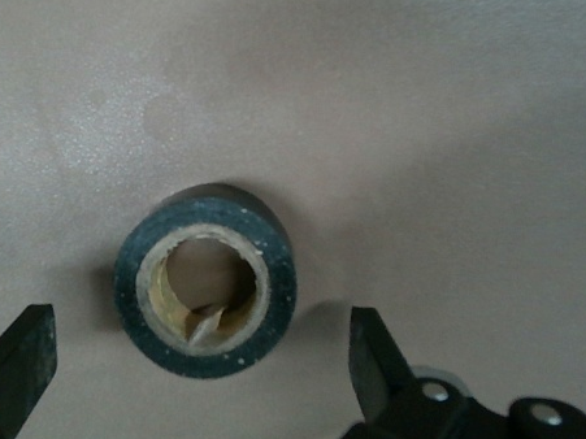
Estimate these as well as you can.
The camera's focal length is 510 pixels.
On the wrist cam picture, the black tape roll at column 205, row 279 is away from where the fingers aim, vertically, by 2.3cm up.
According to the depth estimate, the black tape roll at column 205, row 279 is 15.5cm from the camera.
